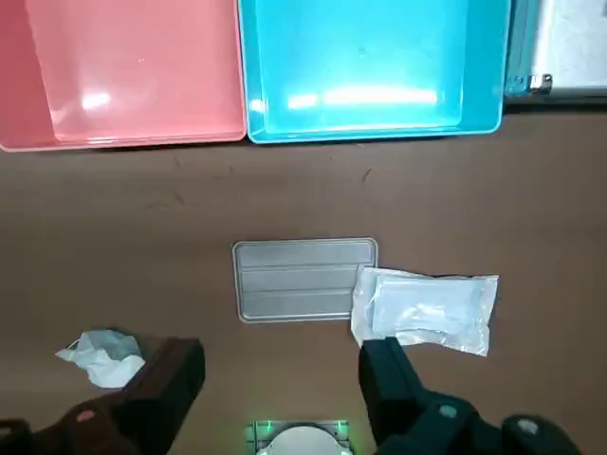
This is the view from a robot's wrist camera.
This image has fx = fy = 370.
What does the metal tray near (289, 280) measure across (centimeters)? approximately 14.3 cm
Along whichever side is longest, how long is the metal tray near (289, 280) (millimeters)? approximately 203 mm
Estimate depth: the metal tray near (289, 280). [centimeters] approximately 62.0 cm
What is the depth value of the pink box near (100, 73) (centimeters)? approximately 53.7 cm
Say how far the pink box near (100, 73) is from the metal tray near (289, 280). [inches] approximately 16.9 in
